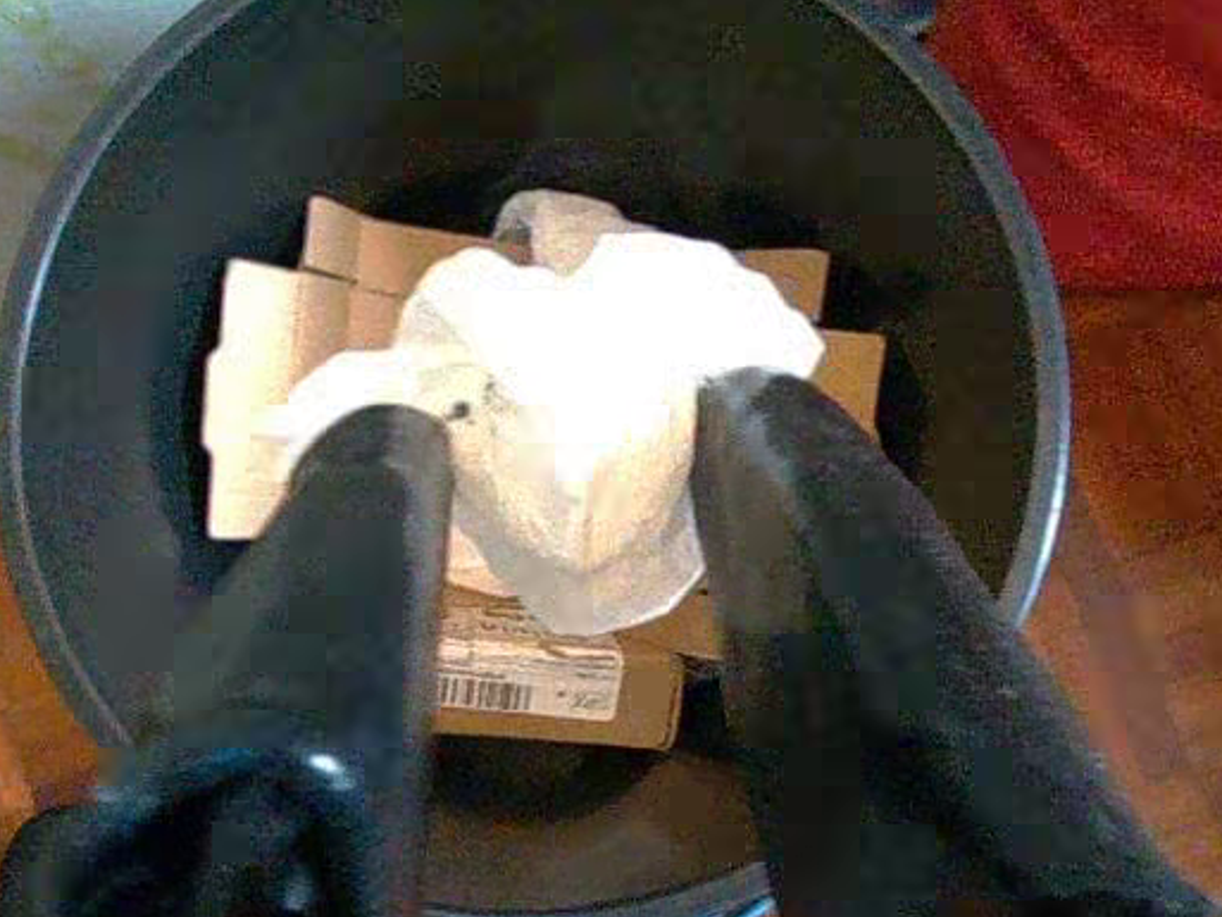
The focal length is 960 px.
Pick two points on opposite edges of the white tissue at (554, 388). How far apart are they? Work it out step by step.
True size ≈ 4.1 cm
Endpoints: (463, 527), (658, 234)
Apparent size = √((658 - 463)² + (527 - 234)²) = 352 px
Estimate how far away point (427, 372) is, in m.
0.102
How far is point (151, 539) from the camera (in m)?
0.320
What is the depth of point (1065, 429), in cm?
24.6
